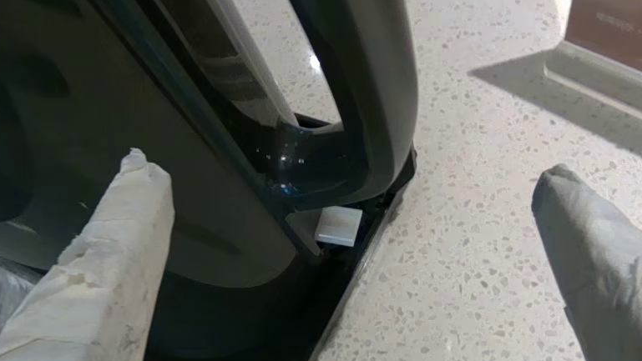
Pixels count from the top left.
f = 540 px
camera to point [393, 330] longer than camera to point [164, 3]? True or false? true
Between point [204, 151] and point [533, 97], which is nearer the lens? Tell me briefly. Point [204, 151], by the look of it.
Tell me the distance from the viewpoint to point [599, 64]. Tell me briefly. Roughly 29.5 cm from the viewpoint.
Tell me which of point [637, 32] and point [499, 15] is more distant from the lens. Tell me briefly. Point [499, 15].
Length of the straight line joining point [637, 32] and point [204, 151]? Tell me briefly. ~22.1 cm
